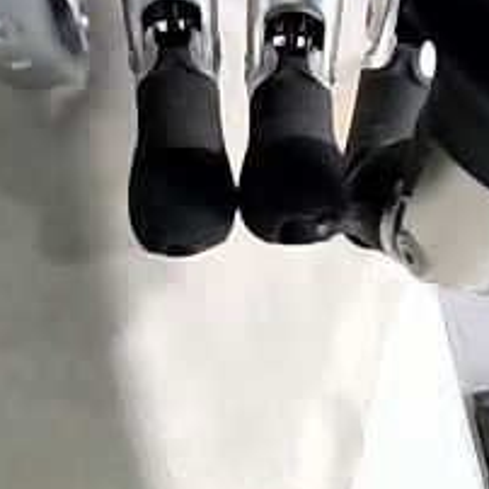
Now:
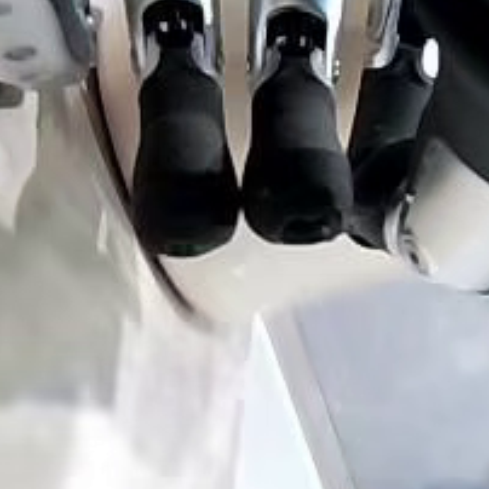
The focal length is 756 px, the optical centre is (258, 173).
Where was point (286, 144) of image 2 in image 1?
on the gripper
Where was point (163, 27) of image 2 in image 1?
on the gripper
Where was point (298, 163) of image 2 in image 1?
on the gripper
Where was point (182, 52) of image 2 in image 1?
on the gripper
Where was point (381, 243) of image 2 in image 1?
on the gripper
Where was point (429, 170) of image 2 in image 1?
on the gripper
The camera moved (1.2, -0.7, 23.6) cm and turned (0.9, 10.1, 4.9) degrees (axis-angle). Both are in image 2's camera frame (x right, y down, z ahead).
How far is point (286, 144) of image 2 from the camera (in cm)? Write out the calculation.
Same point in image 1: it moves with the camera, so can't triangulate
Depth ≈ 12.5 cm
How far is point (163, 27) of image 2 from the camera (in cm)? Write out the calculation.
Same point in image 1: it moves with the camera, so can't triangulate
Depth ≈ 14.2 cm
